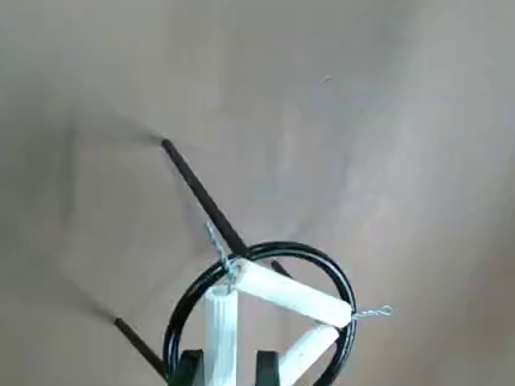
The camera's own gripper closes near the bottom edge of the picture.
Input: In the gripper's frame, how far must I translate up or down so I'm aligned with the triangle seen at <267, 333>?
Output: It's 51 mm down.
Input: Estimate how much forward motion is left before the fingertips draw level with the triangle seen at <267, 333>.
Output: I'd say 178 mm.
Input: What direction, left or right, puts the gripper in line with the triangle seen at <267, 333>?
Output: Pretty sure it's right.
